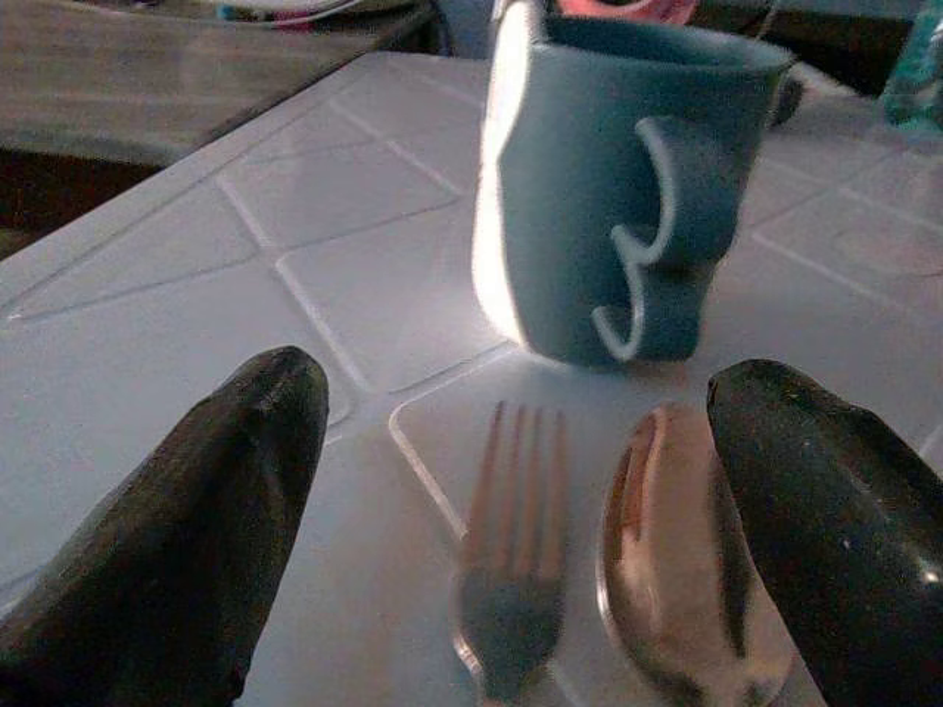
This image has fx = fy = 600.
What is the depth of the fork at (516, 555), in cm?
12.5
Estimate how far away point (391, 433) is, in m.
0.146
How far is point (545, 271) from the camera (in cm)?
15.5
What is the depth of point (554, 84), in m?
0.137
